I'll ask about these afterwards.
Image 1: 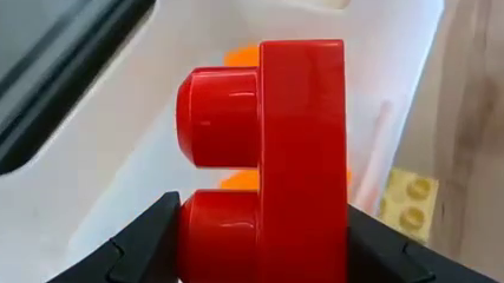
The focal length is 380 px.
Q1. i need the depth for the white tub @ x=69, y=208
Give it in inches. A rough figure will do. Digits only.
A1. 7

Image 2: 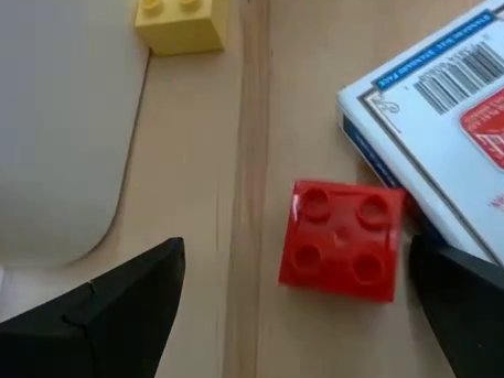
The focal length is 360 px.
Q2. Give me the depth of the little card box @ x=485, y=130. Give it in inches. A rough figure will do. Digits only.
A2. 4

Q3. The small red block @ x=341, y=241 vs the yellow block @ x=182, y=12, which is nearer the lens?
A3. small red block

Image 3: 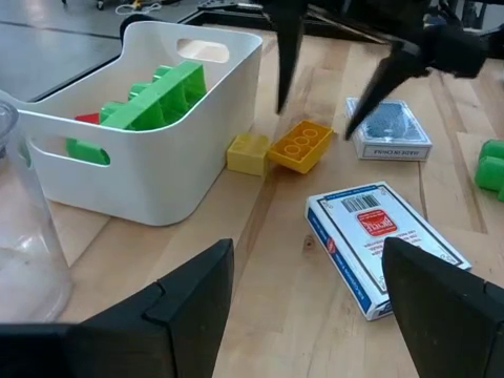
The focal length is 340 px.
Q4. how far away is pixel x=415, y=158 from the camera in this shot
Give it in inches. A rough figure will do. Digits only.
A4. 12

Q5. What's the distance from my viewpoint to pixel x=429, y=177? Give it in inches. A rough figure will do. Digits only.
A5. 11

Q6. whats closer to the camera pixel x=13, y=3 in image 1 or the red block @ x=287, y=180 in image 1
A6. red block @ x=287, y=180 in image 1

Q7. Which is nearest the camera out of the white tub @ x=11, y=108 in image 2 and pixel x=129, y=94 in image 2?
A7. white tub @ x=11, y=108 in image 2

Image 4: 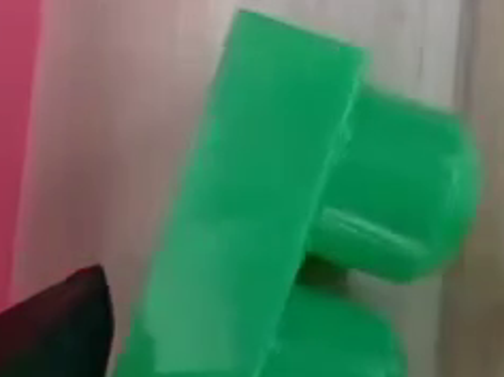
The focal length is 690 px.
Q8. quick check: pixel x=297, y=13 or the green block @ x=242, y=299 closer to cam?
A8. green block @ x=242, y=299

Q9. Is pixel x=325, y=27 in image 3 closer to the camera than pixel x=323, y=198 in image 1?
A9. Nope

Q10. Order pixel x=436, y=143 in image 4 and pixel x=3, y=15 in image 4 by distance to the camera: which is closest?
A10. pixel x=436, y=143 in image 4

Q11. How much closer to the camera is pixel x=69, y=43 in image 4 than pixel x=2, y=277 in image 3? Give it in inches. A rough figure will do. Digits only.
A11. 3

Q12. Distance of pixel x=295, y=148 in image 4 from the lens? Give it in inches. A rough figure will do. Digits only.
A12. 4

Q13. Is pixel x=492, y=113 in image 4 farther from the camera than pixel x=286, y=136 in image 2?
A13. Nope

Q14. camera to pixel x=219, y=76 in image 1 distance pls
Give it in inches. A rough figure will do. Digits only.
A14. 4

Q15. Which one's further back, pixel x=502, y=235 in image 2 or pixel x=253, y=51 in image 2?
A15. pixel x=253, y=51 in image 2

